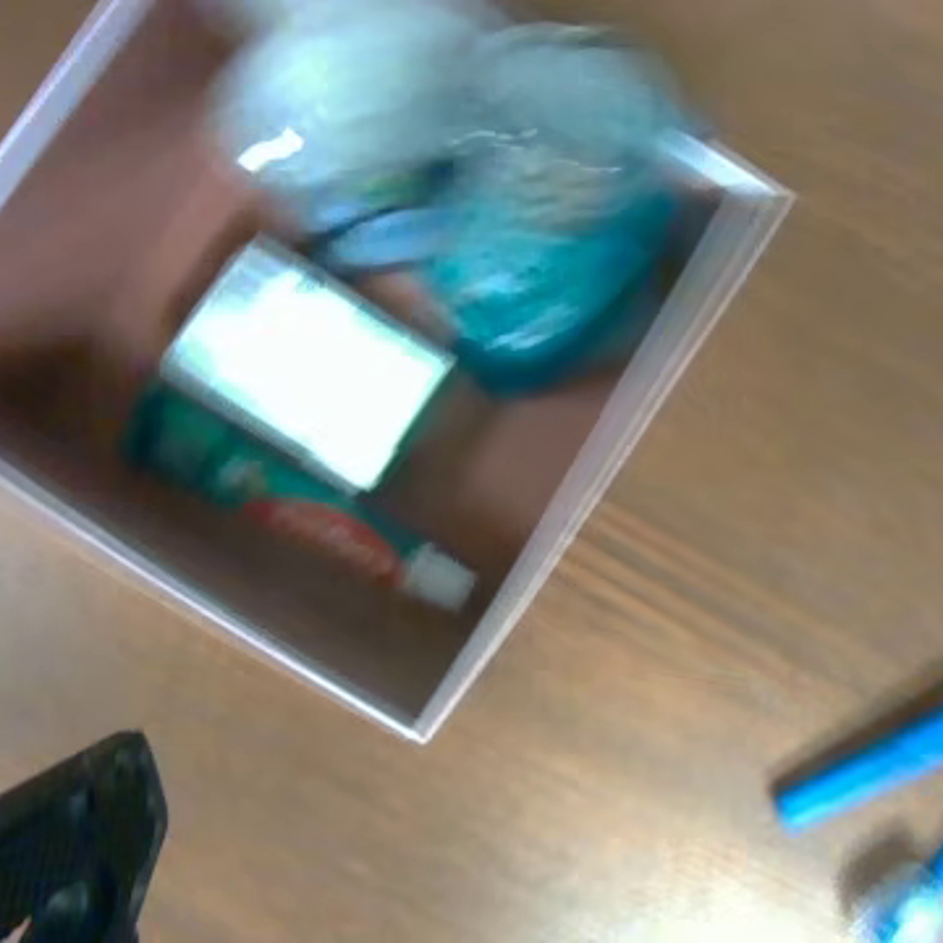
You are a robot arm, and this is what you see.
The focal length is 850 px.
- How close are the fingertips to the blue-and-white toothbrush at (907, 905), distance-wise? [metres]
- 0.299 m
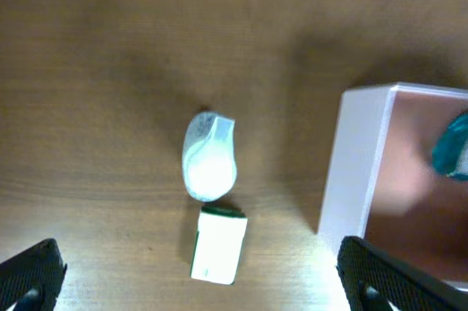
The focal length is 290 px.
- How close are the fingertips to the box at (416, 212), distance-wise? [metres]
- 0.397 m
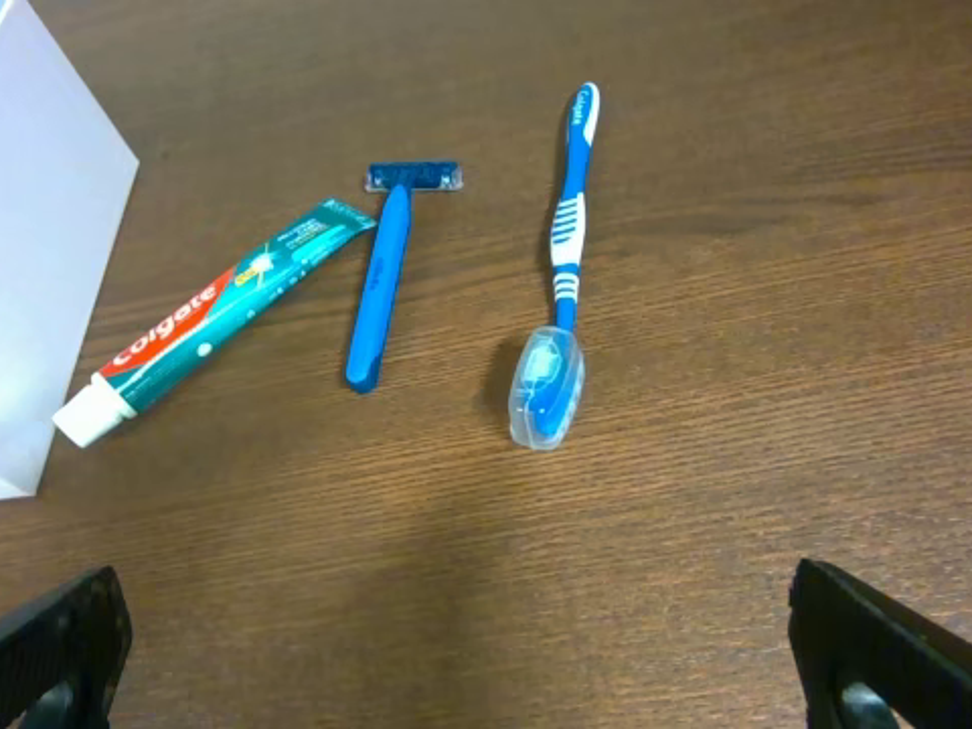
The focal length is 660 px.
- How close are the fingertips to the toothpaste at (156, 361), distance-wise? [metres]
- 0.187 m
